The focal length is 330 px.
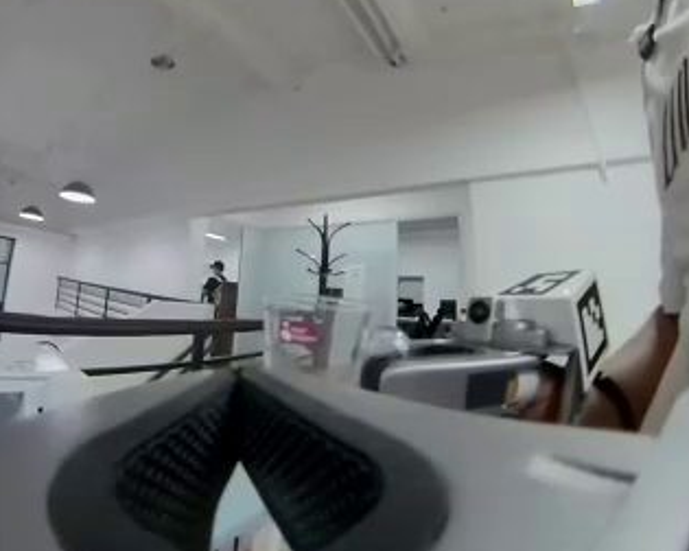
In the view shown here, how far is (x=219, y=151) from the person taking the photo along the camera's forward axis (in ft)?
12.547

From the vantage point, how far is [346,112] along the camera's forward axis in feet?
10.457

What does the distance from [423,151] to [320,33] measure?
4.888 feet

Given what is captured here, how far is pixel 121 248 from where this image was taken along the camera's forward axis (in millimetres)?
5091

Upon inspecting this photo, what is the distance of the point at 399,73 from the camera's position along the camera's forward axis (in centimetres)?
296.4

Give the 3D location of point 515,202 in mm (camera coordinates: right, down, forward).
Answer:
(1383, -529, 2646)

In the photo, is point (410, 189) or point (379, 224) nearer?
point (410, 189)

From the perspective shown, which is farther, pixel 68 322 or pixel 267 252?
pixel 267 252

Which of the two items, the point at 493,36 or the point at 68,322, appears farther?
the point at 493,36

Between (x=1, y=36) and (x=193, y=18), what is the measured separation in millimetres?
2317

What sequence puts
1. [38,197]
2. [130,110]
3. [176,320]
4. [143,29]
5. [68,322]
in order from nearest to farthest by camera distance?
[68,322]
[176,320]
[143,29]
[130,110]
[38,197]

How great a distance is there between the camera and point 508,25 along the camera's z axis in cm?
250.2

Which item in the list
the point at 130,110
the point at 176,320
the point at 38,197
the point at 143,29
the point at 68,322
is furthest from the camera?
the point at 38,197

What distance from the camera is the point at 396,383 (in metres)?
0.159

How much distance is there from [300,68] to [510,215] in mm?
2574

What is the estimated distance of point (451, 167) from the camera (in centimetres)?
281.1

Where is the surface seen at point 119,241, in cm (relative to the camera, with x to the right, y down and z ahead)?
(-411.0, -51.1, 511.1)

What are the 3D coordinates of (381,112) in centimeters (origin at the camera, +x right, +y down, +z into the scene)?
(43.0, -154.6, 305.0)

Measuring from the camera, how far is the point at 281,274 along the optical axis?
17.600ft

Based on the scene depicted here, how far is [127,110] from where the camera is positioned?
347.9cm

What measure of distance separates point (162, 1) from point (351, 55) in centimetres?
197.8

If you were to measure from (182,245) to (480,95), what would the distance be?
424.6cm

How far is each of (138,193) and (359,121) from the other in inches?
148.68
